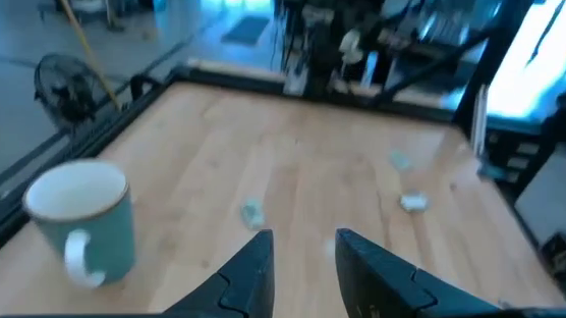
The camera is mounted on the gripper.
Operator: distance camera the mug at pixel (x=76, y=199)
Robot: About 31.6 centimetres.
